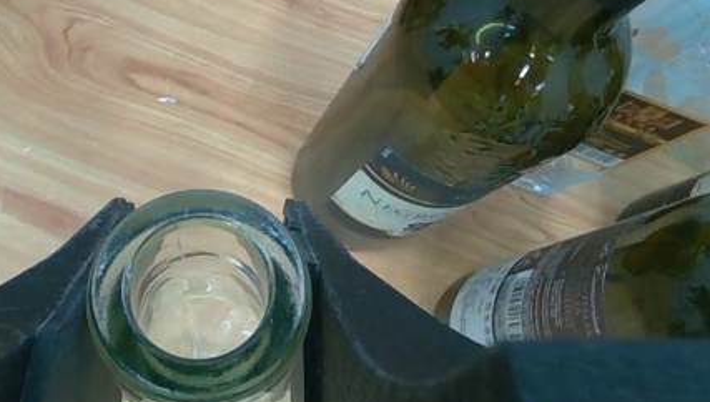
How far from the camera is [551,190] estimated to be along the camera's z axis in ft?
1.412

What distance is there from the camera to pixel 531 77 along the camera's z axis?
211 mm

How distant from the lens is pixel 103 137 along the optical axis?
14.67 inches

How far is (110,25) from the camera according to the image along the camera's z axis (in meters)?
0.388

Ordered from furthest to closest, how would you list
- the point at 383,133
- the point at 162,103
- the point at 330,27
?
1. the point at 330,27
2. the point at 162,103
3. the point at 383,133

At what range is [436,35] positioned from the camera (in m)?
0.217

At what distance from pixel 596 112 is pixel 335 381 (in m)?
0.168

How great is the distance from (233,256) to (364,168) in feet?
0.579

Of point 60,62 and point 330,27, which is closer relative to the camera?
point 60,62

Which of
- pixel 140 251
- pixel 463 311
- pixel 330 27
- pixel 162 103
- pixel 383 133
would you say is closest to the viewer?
pixel 140 251

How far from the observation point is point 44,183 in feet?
1.174

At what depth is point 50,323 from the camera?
8.1cm

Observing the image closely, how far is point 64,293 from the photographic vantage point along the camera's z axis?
0.091 metres

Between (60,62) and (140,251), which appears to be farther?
(60,62)

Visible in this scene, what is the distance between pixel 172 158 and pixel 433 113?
0.197 metres

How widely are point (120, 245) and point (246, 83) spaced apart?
30.6 centimetres

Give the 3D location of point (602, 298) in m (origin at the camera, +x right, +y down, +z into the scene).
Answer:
(0.078, 0.031, 0.251)

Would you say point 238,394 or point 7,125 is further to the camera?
point 7,125

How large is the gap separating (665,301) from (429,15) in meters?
0.109

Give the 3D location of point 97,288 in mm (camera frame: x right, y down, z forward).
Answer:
(-37, 13, 100)

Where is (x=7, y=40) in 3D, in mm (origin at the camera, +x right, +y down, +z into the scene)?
(-194, -89, 369)

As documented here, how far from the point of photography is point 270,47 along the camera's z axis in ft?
1.352

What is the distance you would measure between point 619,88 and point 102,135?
0.851 feet
